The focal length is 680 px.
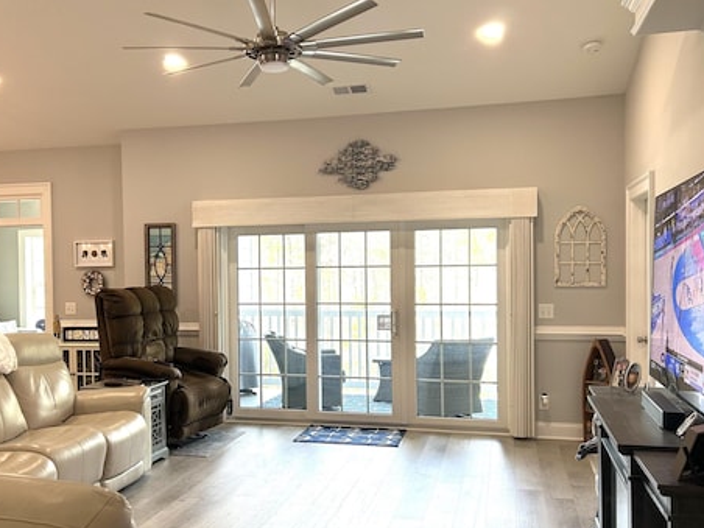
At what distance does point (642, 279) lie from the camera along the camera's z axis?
16.2 feet

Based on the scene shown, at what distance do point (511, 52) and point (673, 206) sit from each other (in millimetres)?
2362

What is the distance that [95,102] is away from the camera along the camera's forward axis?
5.92m

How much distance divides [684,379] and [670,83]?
1960 millimetres

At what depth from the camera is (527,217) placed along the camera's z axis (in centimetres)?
567

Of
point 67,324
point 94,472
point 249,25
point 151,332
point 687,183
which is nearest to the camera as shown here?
point 687,183

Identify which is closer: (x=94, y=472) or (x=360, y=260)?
(x=94, y=472)

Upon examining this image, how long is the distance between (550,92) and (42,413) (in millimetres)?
4410

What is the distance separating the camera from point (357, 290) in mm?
6172

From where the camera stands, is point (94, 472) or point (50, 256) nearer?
point (94, 472)

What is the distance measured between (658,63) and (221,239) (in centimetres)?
381

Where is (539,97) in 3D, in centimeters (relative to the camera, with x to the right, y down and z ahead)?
(150, -133, 566)

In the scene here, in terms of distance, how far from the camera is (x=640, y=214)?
5175 millimetres

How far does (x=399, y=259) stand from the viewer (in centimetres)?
608

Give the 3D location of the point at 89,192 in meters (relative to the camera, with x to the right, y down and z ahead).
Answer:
(-2.68, -0.73, 6.82)

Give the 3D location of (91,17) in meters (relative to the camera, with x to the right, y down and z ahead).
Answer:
(-1.79, -1.69, 4.62)

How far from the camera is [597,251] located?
5618mm

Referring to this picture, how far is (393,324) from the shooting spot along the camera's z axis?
6.07 m

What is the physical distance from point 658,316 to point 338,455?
106 inches

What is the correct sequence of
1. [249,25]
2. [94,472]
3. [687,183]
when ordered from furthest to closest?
[249,25] > [94,472] > [687,183]

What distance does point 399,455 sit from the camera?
5139 millimetres

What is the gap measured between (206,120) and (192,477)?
3250 millimetres

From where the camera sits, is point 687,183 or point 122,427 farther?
point 122,427
